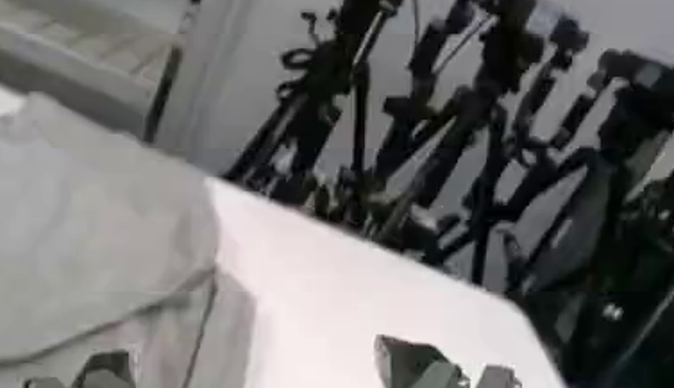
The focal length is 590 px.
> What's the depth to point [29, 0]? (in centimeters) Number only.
103.2
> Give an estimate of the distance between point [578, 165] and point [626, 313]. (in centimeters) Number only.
29.1
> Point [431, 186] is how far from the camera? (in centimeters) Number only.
115.2
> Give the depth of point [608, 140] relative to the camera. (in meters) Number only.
1.146
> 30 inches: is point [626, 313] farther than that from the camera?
yes
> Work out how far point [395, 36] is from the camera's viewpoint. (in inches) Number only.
55.6
